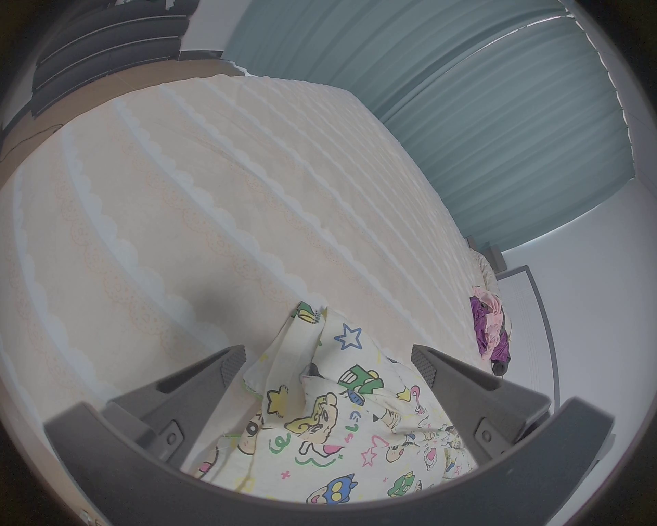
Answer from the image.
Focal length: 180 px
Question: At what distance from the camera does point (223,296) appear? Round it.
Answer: Measured from the camera, point (223,296) is 0.12 meters away.

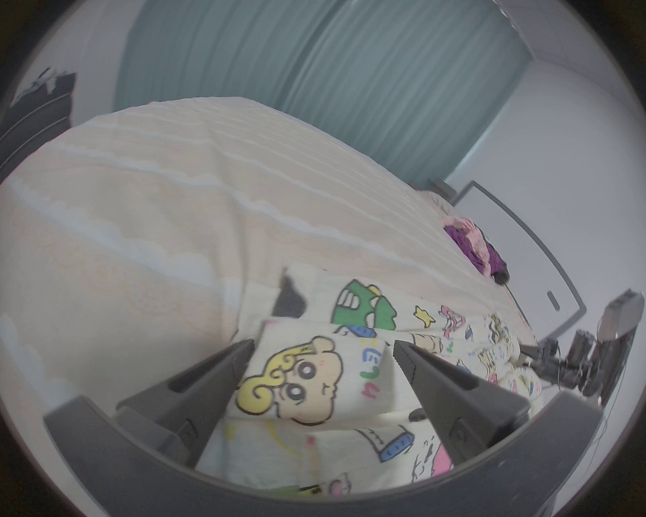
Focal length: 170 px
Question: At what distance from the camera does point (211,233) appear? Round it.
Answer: Measured from the camera, point (211,233) is 0.09 meters away.

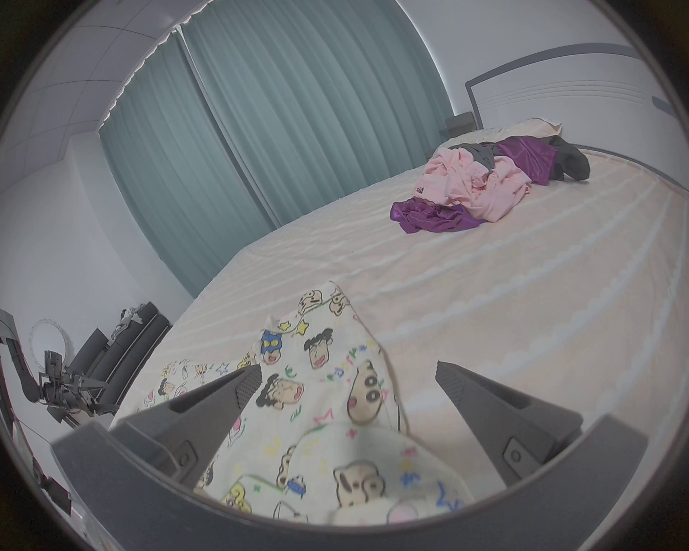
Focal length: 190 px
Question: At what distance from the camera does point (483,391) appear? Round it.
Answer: Measured from the camera, point (483,391) is 0.05 meters away.

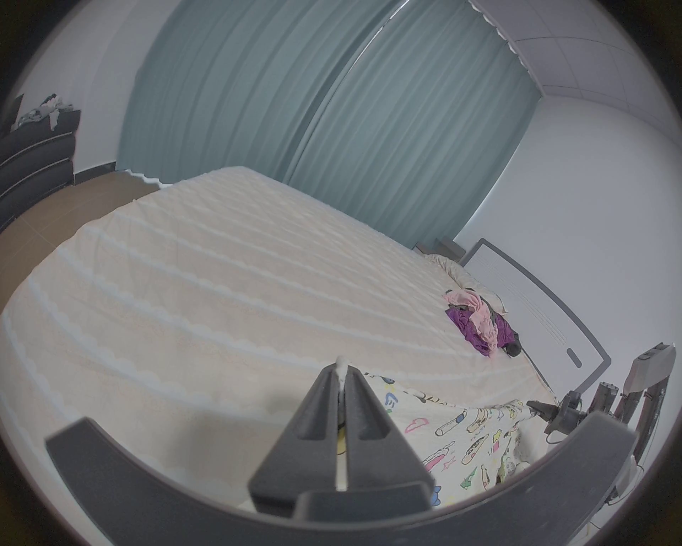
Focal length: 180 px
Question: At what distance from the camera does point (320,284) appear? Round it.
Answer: Measured from the camera, point (320,284) is 0.40 meters away.

